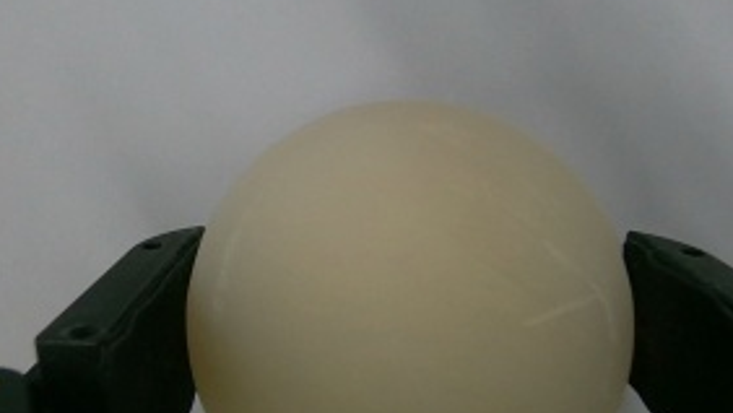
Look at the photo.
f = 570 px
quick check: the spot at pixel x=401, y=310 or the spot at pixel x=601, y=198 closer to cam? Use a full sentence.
Of the spot at pixel x=401, y=310 and the spot at pixel x=601, y=198, the shallower in depth is the spot at pixel x=401, y=310.

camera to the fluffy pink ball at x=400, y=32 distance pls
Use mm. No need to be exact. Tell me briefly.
I don't see a fluffy pink ball.

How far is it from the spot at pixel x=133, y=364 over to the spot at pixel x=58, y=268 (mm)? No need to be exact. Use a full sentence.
Taking depth into account, the spot at pixel x=133, y=364 and the spot at pixel x=58, y=268 are 53 mm apart.

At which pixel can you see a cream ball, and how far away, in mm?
x=409, y=323, 71 mm

